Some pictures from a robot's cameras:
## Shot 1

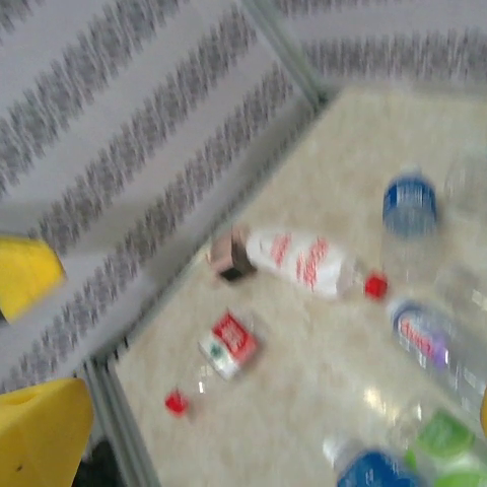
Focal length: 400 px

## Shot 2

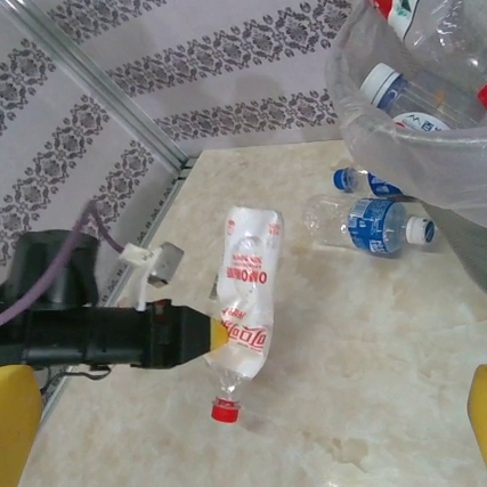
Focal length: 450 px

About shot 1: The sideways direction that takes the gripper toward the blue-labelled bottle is right.
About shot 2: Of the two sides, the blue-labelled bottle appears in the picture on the right.
